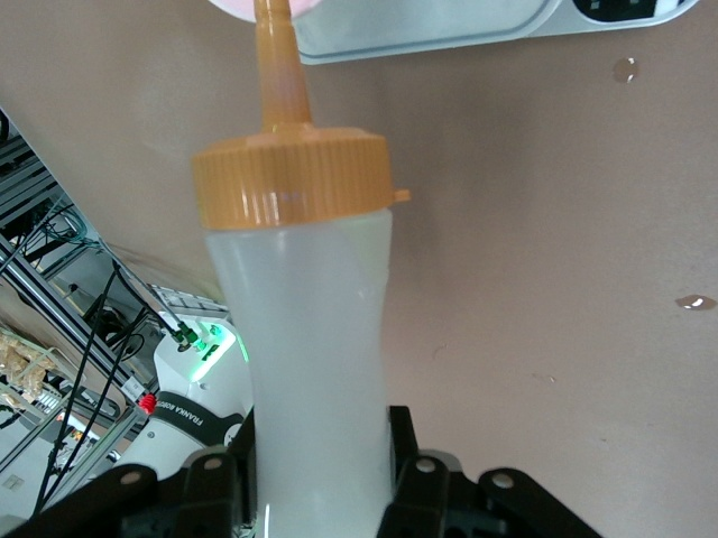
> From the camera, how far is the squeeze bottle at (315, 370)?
roughly 95 mm
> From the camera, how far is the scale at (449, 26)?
roughly 202 mm
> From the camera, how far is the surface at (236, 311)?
roughly 95 mm
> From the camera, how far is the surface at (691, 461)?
roughly 388 mm
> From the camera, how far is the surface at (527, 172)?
roughly 272 mm
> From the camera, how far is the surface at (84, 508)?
roughly 97 mm
